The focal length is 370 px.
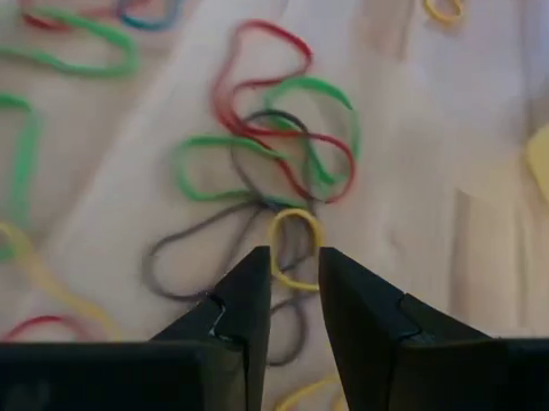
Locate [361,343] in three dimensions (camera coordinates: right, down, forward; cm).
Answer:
(1.8, 2.8, 7.7)

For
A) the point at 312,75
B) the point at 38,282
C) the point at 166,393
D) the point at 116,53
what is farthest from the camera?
the point at 312,75

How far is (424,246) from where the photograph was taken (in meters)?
0.195

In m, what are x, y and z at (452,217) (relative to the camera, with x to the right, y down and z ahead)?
(0.099, 0.007, 0.208)

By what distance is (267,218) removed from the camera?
17.5 cm

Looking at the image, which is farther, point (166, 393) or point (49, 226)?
point (49, 226)

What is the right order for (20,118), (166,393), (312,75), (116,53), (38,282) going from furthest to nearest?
(312,75)
(116,53)
(20,118)
(38,282)
(166,393)

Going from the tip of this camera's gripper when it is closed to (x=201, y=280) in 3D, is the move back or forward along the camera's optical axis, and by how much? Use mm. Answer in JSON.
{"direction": "forward", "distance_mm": 46}

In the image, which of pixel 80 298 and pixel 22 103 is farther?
pixel 22 103

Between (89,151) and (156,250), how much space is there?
0.179 feet

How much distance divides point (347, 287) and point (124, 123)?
13.7 cm

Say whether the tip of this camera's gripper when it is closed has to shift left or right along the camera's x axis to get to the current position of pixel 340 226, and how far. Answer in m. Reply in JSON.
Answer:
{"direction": "right", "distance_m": 0.024}

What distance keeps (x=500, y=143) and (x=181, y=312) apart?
224mm

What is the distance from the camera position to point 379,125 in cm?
21.9

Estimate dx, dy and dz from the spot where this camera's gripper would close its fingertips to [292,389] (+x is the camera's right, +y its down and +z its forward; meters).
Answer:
(-0.001, 0.056, 0.039)

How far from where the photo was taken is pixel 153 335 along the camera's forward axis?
5.61 inches

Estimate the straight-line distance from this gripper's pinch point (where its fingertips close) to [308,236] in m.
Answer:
0.068

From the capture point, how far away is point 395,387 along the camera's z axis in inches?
2.50

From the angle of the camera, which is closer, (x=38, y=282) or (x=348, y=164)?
(x=38, y=282)

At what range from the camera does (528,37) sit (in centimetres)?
30.7

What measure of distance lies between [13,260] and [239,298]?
0.113m

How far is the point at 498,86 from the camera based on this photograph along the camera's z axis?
26.8cm

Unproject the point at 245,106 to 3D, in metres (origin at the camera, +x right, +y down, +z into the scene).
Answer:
(-0.015, -0.052, 0.197)

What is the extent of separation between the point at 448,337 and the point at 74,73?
0.189 metres

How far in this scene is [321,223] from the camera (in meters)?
0.183

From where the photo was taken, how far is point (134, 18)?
19.9 centimetres

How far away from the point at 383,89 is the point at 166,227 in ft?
0.521
